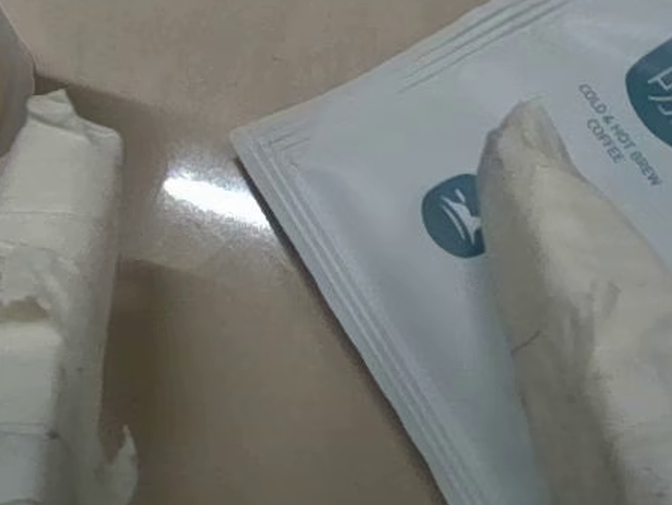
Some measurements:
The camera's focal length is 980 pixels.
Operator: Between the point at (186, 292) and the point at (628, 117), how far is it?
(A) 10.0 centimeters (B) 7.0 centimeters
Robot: (B)
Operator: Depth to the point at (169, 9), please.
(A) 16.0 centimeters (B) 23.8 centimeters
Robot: (A)
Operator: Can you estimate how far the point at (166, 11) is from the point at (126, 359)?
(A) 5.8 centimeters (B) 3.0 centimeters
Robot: (A)
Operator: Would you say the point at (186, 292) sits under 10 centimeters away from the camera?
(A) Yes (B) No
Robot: (B)
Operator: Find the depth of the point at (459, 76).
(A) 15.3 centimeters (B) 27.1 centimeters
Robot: (A)
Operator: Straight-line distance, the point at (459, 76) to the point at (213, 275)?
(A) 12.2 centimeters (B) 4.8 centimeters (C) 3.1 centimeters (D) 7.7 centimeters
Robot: (B)
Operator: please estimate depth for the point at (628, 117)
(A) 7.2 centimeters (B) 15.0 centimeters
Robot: (B)
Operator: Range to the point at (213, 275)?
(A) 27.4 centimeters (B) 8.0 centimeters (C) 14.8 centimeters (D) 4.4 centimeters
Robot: (C)
